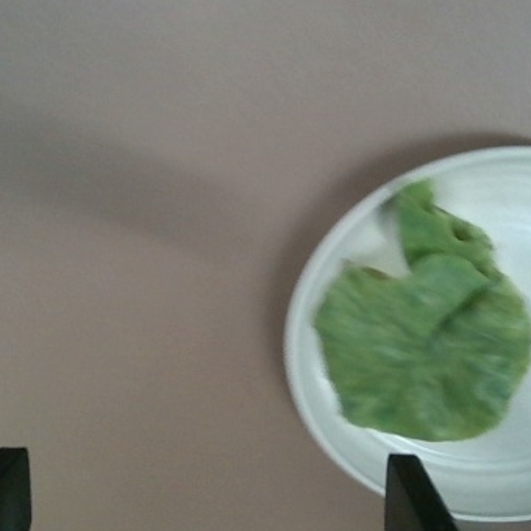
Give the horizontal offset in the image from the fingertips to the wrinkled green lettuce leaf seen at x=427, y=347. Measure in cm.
right by 9.8 centimeters
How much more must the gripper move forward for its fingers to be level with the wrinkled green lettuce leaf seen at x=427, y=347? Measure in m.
0.133 meters
